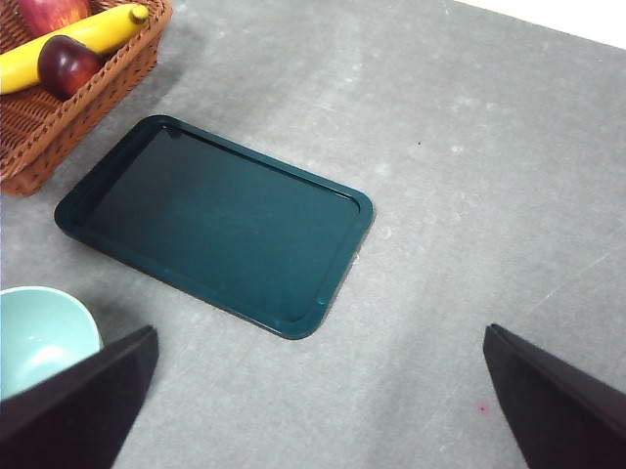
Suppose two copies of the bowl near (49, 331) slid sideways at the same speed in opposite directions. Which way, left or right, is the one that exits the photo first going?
left
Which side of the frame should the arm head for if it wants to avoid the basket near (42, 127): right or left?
right
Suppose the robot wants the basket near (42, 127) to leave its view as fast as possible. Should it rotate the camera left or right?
right
